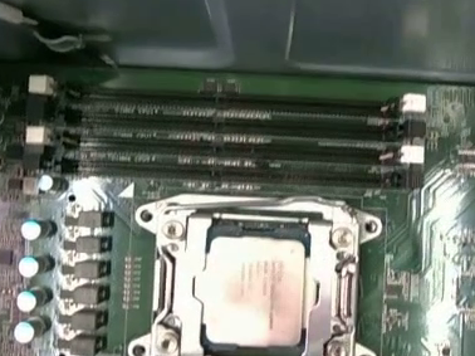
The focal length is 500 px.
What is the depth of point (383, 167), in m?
0.209
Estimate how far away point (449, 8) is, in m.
0.147
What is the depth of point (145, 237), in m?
0.208
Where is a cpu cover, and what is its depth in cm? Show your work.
Location: (170, 274)
Edges: (158, 285), (357, 292)
Size in pixels = sqrt((357 - 158)**2 + (292 - 285)**2) = 199 px
True size ~ 8.1 cm
Depth = focal length * true size / size in pixels = 500 * 8.1 / 199 = 20.4 cm
